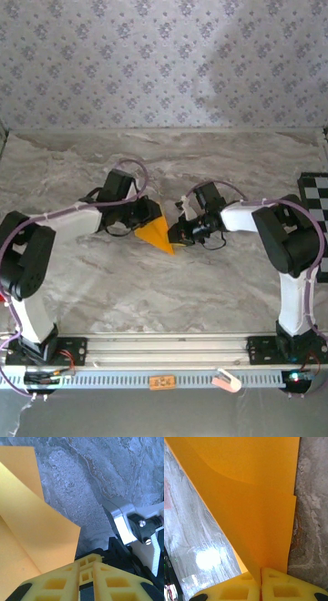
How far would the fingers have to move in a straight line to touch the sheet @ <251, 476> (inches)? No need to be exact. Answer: That's about 2 in.
